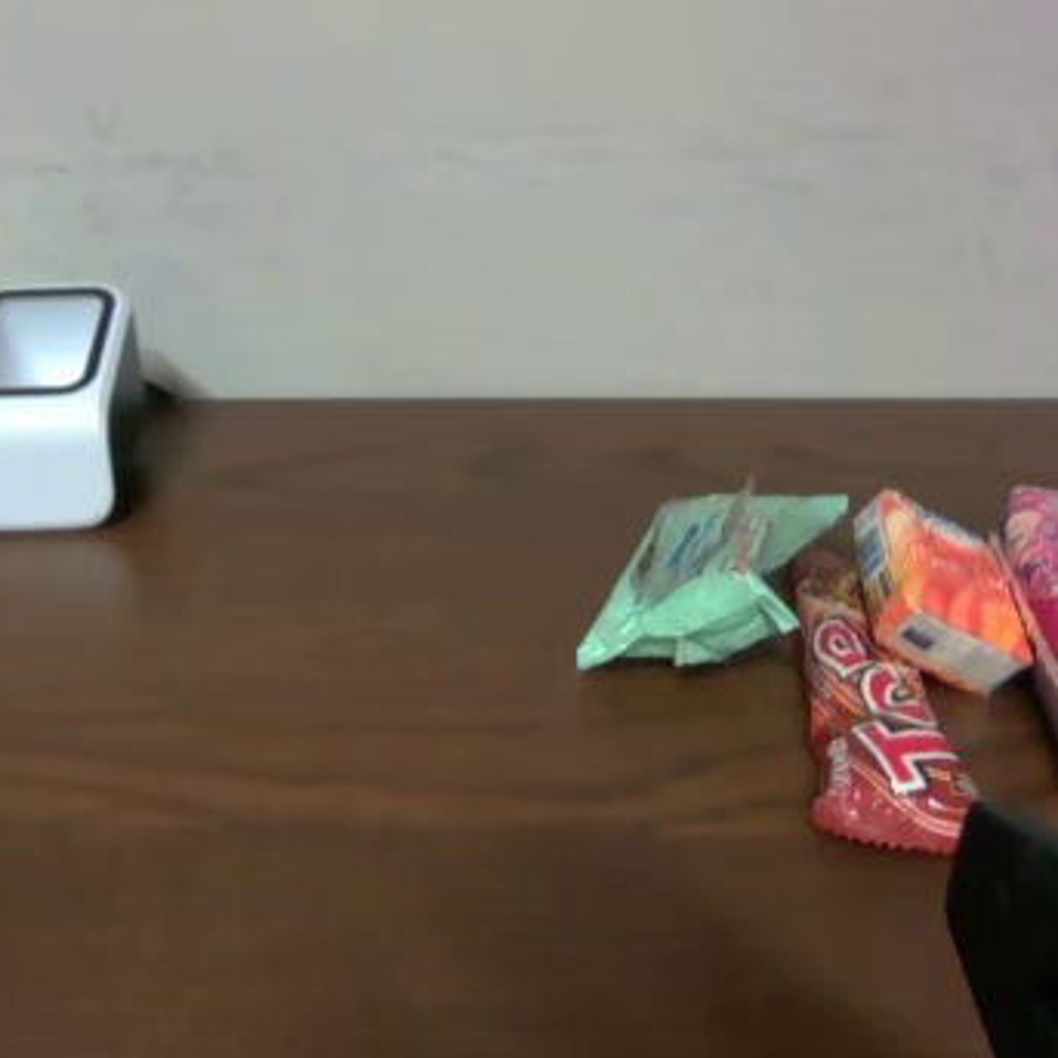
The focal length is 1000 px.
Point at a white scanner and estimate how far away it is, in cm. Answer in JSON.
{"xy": [35, 402], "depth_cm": 46.1}
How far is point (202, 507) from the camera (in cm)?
50.7
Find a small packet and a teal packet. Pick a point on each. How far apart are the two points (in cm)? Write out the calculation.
Small packet: at (933, 575), depth: about 36.7 cm
Teal packet: at (692, 603), depth: about 36.8 cm
Offset across the image: about 8.9 cm
Depth offset = 36.8 - 36.7 = 0.1 cm
Distance = sqrt(offset across the image^2 + depth offset^2) = sqrt(8.9^2 + 0.1^2) = 8.9 cm
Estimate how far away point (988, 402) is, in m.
0.597
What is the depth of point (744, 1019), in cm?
26.3
